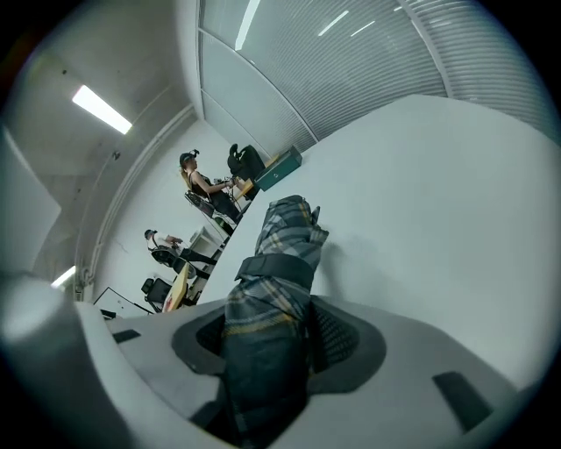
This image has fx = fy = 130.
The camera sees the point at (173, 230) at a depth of 248.8 cm.
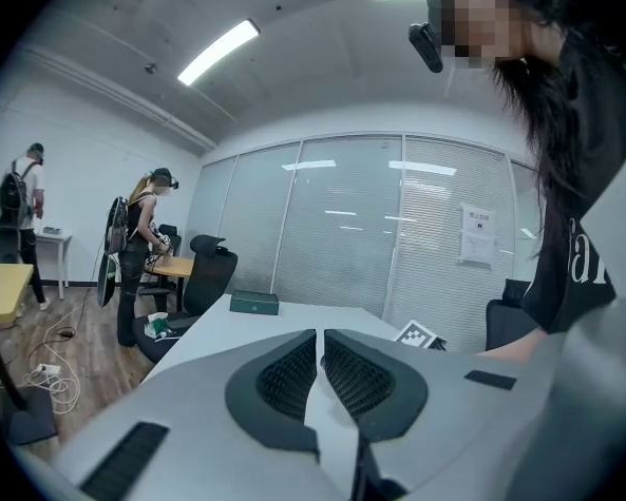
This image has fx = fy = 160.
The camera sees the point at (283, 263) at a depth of 154.1 cm.
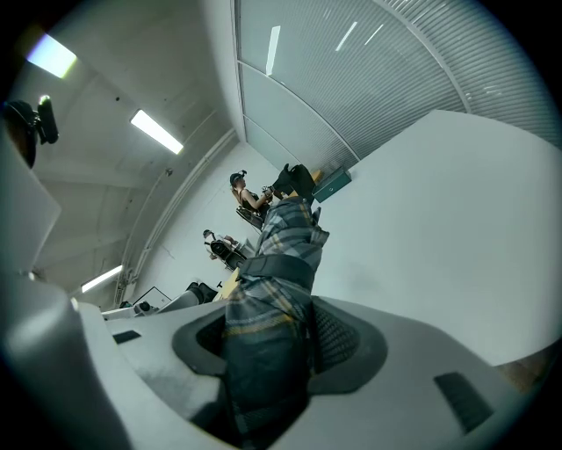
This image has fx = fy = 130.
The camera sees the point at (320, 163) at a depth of 172.5 cm.
